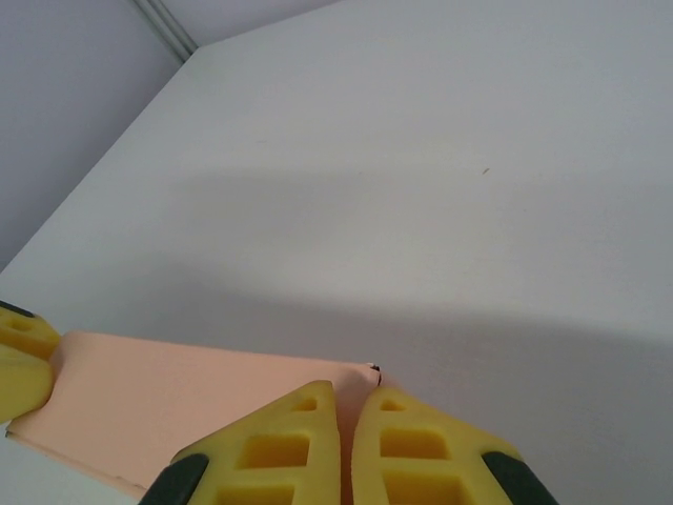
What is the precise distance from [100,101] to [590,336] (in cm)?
72.3

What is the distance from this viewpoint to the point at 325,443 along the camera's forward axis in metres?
0.067

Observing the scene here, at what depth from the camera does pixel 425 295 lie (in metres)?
0.220

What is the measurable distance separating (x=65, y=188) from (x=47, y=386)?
567mm

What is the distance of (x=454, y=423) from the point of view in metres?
0.072

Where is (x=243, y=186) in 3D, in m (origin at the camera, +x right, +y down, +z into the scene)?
(-0.087, -0.059, 0.375)

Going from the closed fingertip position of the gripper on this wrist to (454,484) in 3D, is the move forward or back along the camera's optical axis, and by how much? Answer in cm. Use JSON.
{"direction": "back", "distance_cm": 3.5}

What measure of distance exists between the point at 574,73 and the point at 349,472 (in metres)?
0.291

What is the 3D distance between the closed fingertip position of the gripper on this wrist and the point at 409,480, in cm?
3.7

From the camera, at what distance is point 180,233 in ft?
1.237

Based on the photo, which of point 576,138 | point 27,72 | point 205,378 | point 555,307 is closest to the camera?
point 205,378

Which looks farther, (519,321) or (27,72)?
(27,72)

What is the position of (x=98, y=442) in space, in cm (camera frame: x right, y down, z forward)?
(-7.6, 6.1, 12.9)

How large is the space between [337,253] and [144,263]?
20.5 centimetres

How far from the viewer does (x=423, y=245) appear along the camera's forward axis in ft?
0.788

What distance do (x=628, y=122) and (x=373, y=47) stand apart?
272 mm

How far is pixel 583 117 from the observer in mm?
243

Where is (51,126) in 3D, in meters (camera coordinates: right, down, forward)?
(-0.417, -0.181, 0.589)

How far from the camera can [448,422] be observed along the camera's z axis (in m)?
0.073

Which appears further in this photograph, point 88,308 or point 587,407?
point 88,308

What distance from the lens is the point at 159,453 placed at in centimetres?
11.6

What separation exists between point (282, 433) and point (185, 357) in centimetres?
7.2

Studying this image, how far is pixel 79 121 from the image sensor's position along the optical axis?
0.618 m

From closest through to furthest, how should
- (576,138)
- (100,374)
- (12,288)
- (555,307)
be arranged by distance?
(100,374)
(555,307)
(576,138)
(12,288)

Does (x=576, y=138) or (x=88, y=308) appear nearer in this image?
(x=576, y=138)

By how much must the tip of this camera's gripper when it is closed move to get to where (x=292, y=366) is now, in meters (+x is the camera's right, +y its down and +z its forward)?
(-0.013, -0.005, 0.016)

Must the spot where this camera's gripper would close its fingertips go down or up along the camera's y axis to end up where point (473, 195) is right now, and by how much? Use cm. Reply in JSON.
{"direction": "up", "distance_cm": 7.0}
